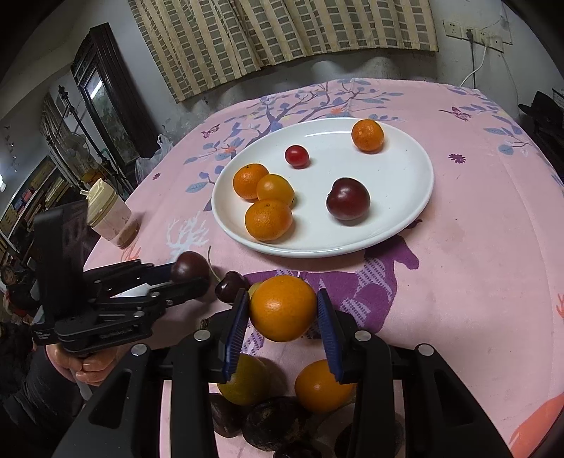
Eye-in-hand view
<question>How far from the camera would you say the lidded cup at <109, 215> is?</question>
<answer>0.278 m</answer>
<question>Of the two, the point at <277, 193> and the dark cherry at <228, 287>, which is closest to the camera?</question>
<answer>The dark cherry at <228, 287></answer>
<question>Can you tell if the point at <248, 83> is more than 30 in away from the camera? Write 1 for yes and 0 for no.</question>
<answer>1</answer>
